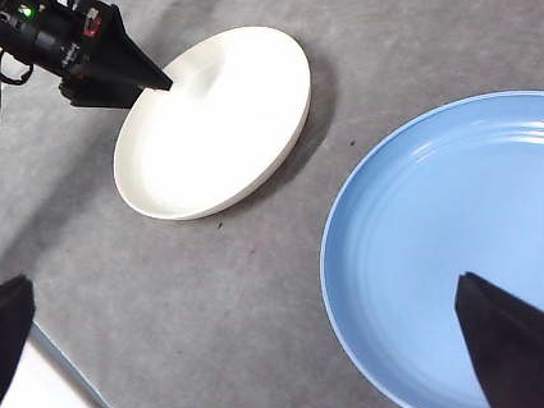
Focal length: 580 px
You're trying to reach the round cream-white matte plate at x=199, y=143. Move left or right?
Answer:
left
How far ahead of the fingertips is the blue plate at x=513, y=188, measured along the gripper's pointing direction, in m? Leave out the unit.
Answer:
0.206
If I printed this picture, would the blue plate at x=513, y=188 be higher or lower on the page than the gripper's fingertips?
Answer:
higher
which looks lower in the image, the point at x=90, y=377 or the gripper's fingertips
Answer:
the point at x=90, y=377
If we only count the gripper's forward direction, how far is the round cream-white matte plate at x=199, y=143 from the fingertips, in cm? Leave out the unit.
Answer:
37.8
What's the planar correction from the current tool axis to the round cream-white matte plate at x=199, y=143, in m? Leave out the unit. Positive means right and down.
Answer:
(-0.041, 0.105)
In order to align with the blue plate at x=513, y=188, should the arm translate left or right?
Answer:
right
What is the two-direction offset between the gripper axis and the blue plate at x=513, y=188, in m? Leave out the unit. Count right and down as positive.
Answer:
(0.158, 0.070)
